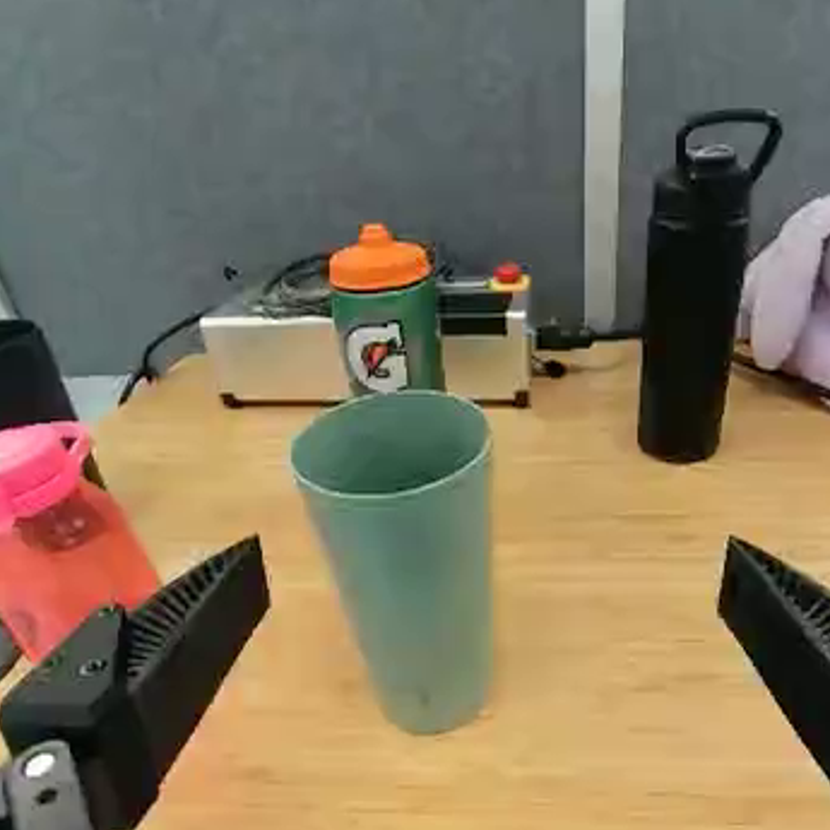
A vertical partition drawn in the image halfway between the pink bottle near 68,554 and the green cup near 398,590 splits the picture in two. Which part holds the green cup near 398,590: left or right?
Answer: right
With image x growing to the right, if the target is the green cup near 398,590 and the gripper is at the pink bottle near 68,554, is the error (target x minus gripper x) negative or positive?
Answer: positive
If pixels are streamed from the bottom row upward, does the pink bottle near 68,554 arrive after the green bottle near 388,335?
Answer: no
